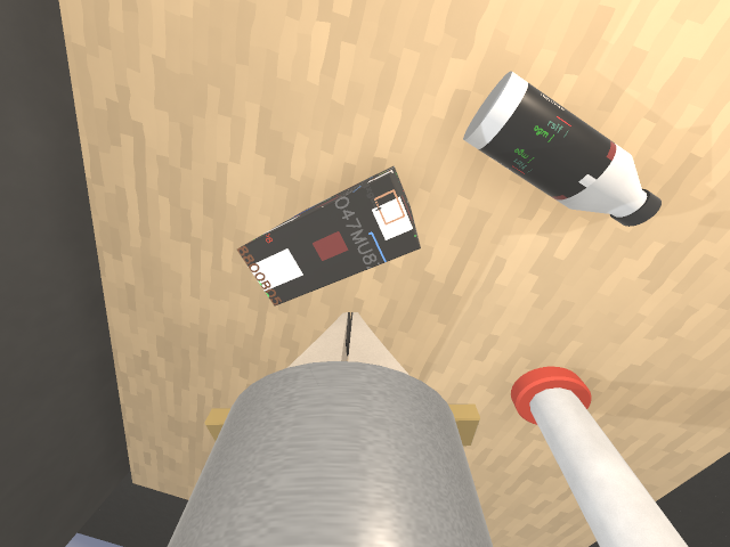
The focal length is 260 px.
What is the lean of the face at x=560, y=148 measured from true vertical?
About 86°
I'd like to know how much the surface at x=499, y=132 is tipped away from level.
About 32°
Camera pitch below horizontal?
About 65°
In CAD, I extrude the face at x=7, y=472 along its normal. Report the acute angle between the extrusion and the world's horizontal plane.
About 0°
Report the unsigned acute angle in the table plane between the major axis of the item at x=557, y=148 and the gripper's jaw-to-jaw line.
About 31°
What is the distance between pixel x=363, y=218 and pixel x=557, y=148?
About 7 inches
